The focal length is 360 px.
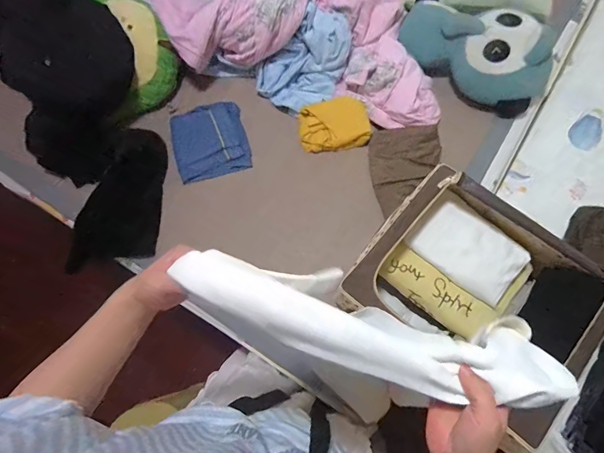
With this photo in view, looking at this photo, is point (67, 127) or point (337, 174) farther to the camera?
point (67, 127)

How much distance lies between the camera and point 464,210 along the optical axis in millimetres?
851

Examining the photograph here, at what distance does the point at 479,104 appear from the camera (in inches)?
46.27

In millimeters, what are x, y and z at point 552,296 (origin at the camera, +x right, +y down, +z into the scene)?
(595, 165, 811)

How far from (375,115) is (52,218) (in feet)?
3.597

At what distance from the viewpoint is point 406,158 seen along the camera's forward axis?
111.3 cm

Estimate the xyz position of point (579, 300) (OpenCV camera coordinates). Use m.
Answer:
(0.633, 0.168, 0.775)

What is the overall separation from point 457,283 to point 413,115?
1.879 ft

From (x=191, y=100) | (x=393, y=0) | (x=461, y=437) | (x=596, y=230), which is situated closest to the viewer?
(x=461, y=437)

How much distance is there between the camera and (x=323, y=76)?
123.7cm

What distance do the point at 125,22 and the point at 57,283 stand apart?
915 mm

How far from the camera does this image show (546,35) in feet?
3.415

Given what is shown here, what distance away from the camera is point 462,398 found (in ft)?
1.076

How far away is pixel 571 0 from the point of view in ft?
4.473

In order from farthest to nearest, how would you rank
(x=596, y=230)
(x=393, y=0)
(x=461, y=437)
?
(x=393, y=0) → (x=596, y=230) → (x=461, y=437)

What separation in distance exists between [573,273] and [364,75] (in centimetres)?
84.2

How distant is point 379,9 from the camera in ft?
3.981

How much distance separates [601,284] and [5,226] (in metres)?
1.587

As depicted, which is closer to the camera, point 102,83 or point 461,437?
point 461,437

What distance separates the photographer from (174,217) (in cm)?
117.9

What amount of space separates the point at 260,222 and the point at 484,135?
79.4 centimetres

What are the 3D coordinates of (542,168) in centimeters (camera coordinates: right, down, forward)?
(77.4, -18.5, 110.1)

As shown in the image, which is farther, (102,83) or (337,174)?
(102,83)
